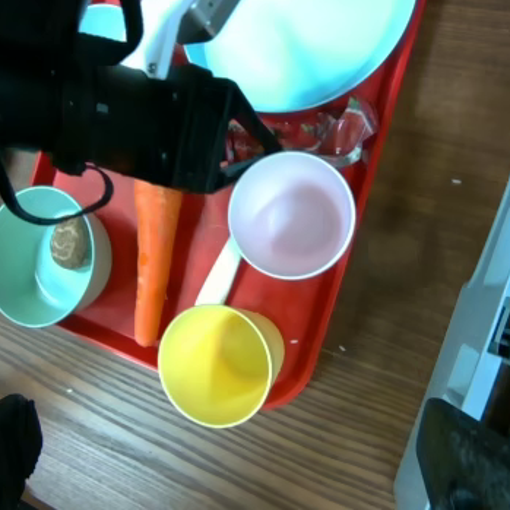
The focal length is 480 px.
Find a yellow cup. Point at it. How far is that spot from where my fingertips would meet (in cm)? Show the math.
Where the fingertips would meet: at (222, 420), depth ≈ 9.5 cm
Yellow cup: at (222, 342), depth ≈ 36.1 cm
Forward = object depth − fingertip depth = 36.1 − 9.5 = 26.6 cm
Right of the fingertips ≈ 0.0 cm
Down from the fingertips ≈ 3.9 cm
Straight-line distance = √(forward² + right² + down²) = √(26.6² + 0.0² + 3.9²) = 26.9 cm
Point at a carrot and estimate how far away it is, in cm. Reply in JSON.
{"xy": [158, 200], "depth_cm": 37.1}
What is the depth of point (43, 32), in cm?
18.9
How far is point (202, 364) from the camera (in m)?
0.35
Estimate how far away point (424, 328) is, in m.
0.33
